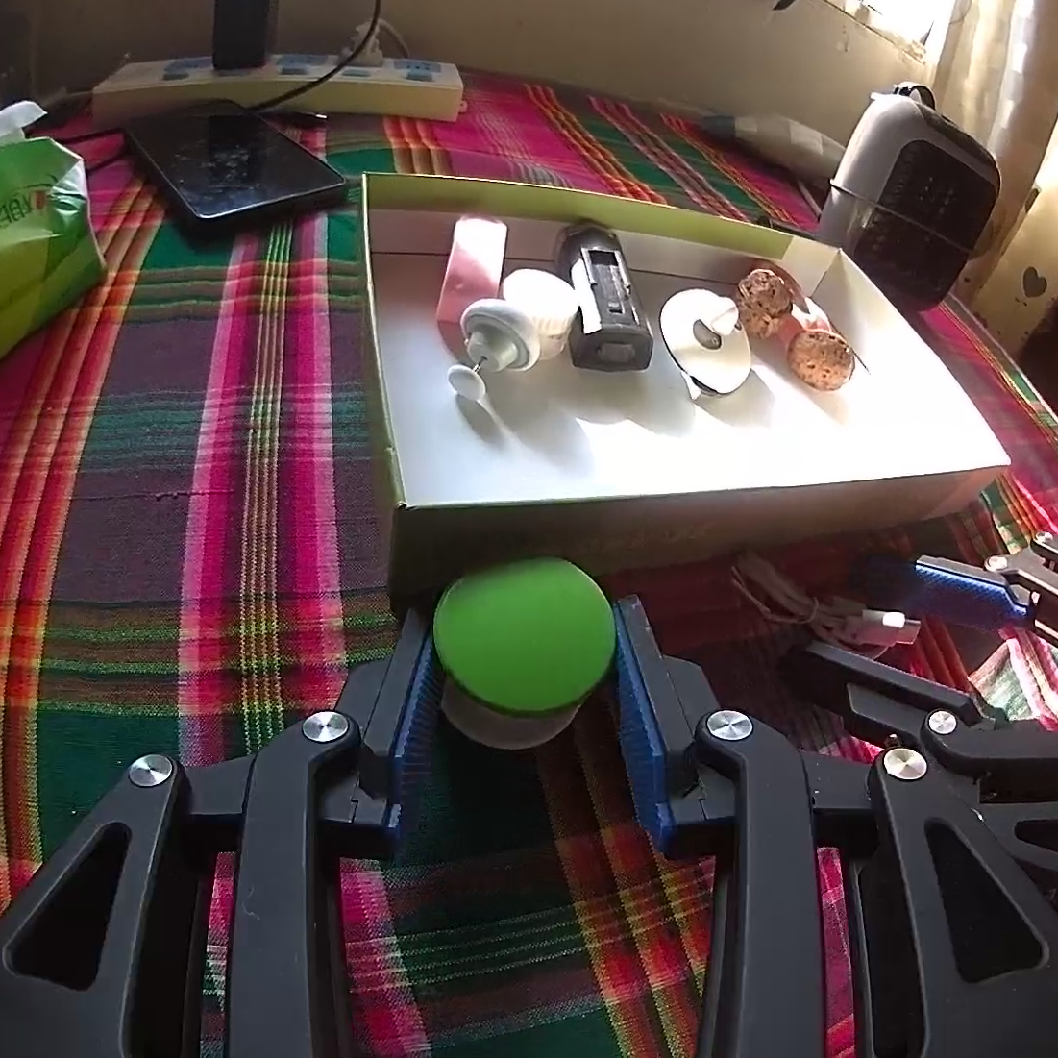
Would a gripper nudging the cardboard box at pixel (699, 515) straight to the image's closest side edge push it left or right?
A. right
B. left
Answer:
A
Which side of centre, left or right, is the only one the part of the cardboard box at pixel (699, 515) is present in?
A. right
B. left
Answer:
A
